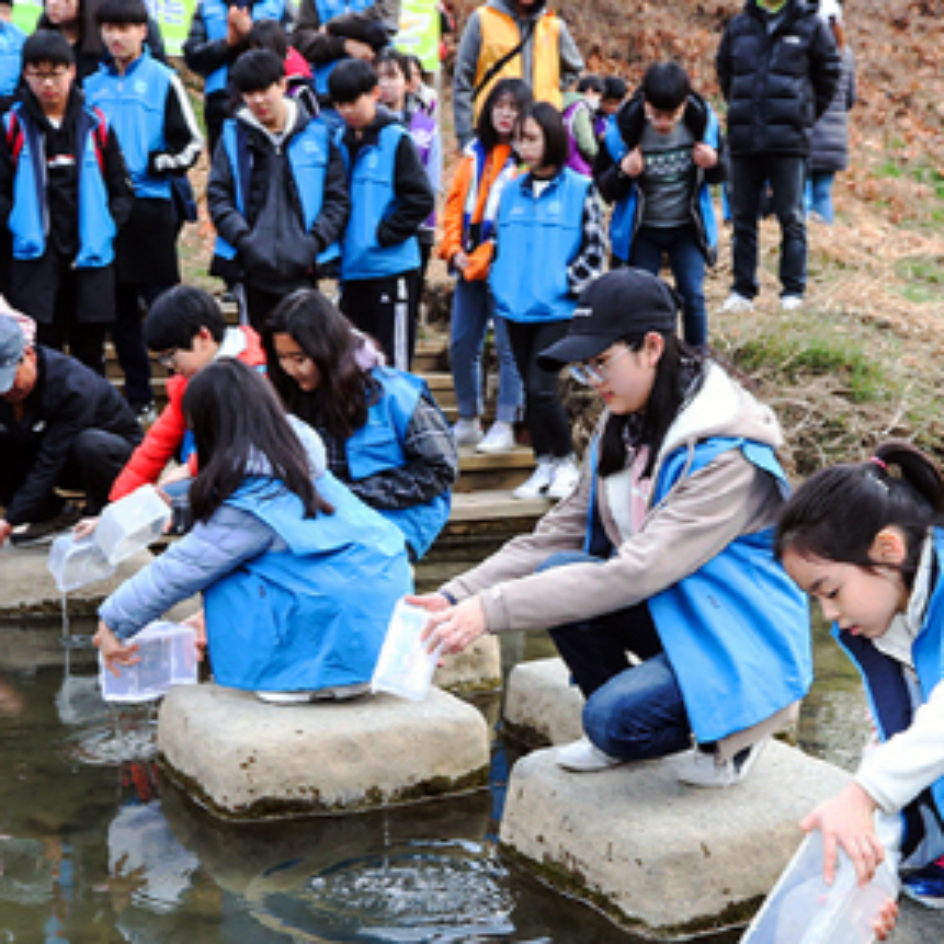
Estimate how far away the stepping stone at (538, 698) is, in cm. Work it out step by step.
Opposite edges: (541, 658), (541, 748)
Real size ≈ 31.4 cm
Size in the image = 748 − 658 = 90 px
Focal length ≈ 1620 px
Depth = focal length × real size / size in the image = 1620 × 31.4 / 90 = 565.2 cm
